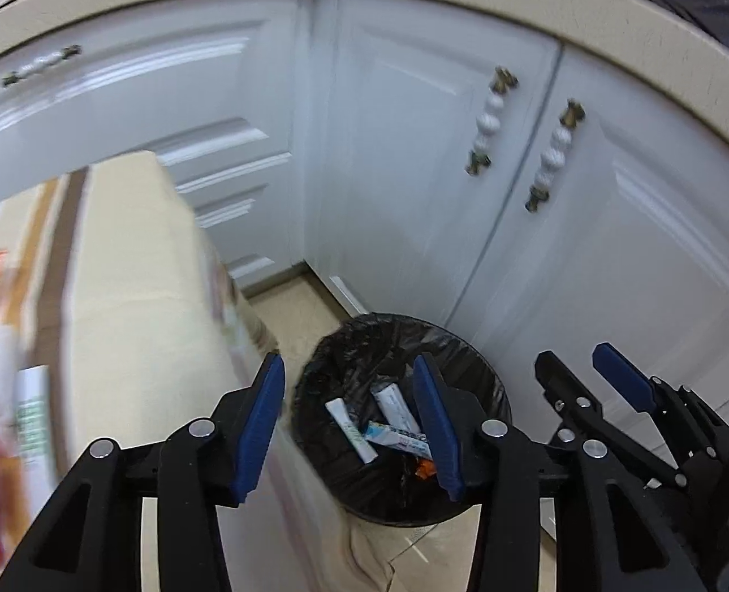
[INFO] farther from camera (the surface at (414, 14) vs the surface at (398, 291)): surface at (398, 291)
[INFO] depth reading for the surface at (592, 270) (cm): 29.7
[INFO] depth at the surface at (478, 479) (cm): 6.6
